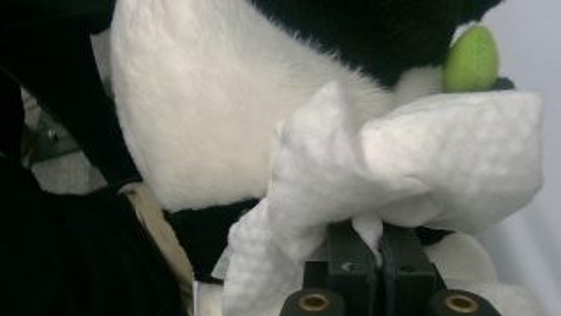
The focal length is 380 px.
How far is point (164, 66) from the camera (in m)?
0.139
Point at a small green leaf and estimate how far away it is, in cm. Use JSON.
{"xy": [471, 59], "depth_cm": 9.2}
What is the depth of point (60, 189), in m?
1.210
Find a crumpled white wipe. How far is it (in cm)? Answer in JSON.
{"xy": [411, 159], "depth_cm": 8.6}
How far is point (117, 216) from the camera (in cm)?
40.2
